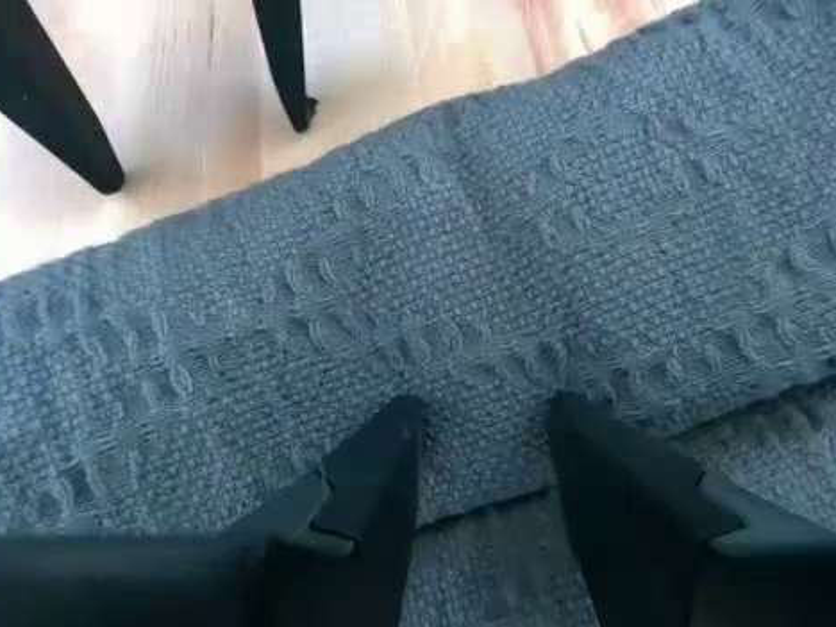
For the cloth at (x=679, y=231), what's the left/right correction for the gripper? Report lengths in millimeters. Right by 35 millimeters.
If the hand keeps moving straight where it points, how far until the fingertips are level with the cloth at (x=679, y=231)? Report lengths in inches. 0.5 inches.
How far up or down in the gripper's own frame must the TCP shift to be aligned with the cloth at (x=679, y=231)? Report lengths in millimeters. Up by 35 millimeters.
